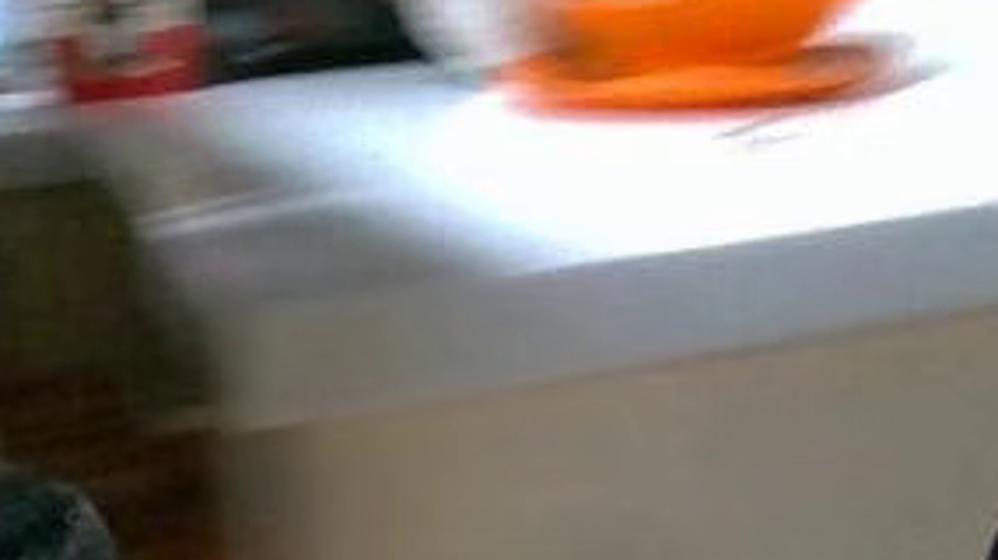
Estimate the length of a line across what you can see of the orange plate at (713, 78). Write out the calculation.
Physical span ≈ 19.6 cm
Edges: (513, 90), (887, 68)
Apparent span = √((887 − 513)² + (90 − 68)²) = 375 px
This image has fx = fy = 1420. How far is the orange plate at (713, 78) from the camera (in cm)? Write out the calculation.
Distance from the camera = focal length × physical span / apparent span = 1420 × 19.6 / 375 = 74.2 cm
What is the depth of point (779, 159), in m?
0.554
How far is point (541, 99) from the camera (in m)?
0.759
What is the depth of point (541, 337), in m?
0.421
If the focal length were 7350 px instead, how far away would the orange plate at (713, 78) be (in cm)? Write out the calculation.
Distance from the camera = focal length × physical span / apparent span = 7350 × 19.6 / 375 = 384.2 cm
